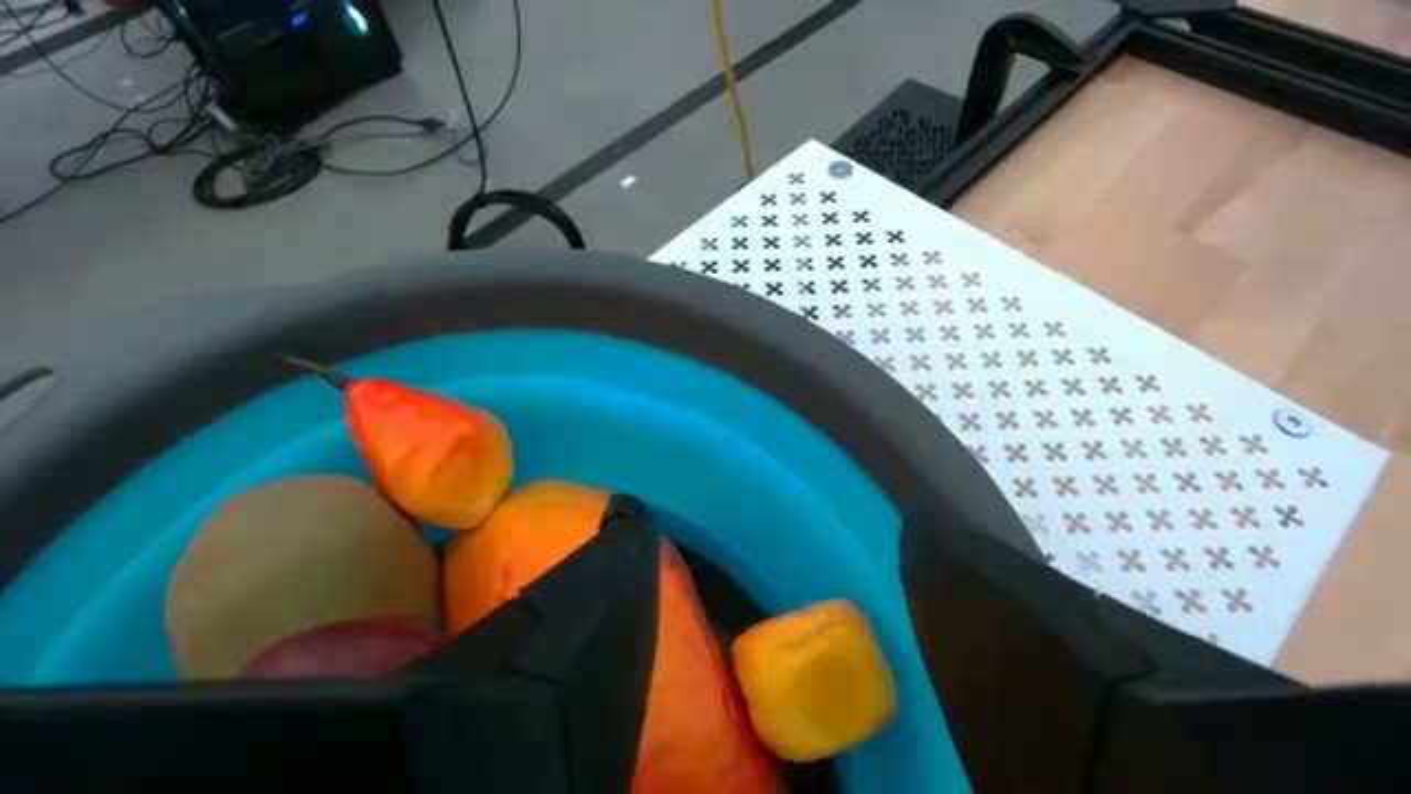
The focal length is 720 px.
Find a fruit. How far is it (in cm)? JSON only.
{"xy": [810, 662], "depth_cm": 12.0}
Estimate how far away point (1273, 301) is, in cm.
40.2
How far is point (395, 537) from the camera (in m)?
0.143
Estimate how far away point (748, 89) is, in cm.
202.6
